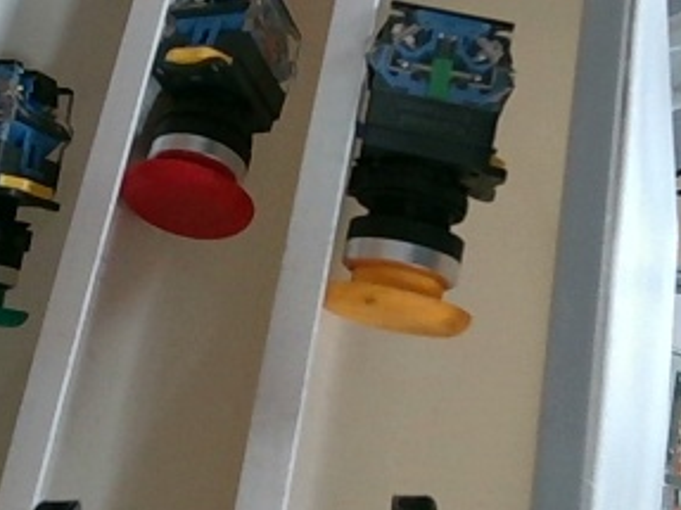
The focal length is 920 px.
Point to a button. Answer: x=402, y=295
